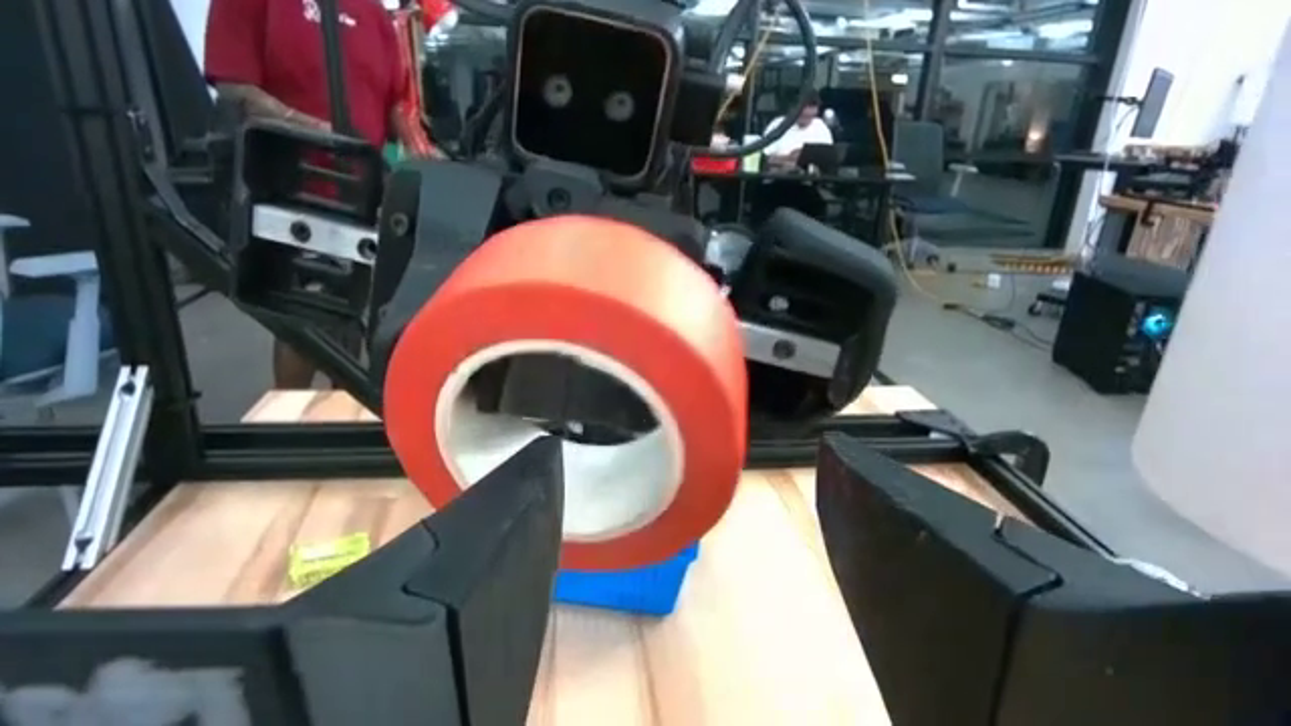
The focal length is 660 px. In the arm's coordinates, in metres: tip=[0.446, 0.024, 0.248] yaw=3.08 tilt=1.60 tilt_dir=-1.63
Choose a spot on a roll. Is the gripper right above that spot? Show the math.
Roll: pixel (575, 384)
Where the gripper would land: (704, 471)
Error right in the picture ≈ -0.022 m
Error up in the picture ≈ 0.012 m
Picture right, in the arm's axes = (cos(yaw), sin(yaw)) = (cos(3.08), sin(3.08)) = (-0.998, 0.062)
Picture up, in the arm's axes = (-sin(yaw), cos(yaw)) = (-0.062, -0.998)
Move = error right * picture right + error up * picture up = -0.022 * (-0.998, 0.062) + 0.012 * (-0.062, -0.998) = (0.021, -0.013) m
Target = tip + move = (0.446, 0.024) + (0.021, -0.013) = (0.467, 0.011) m
Length of the move = sqrt(0.021^2 + (-0.013)^2) = 0.025 m
Lined up (within 0.02 m)? 0.025 >= 0.02, so no
